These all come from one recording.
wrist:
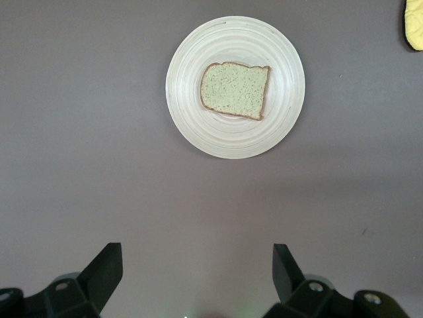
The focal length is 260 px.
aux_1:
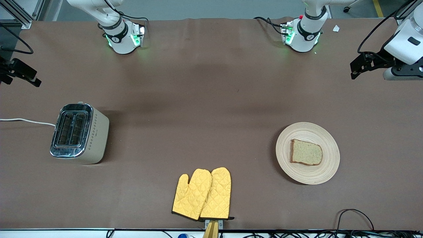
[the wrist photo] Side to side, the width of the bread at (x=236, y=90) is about 5.7 inches.
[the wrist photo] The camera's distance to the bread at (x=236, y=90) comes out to 22.3 inches.
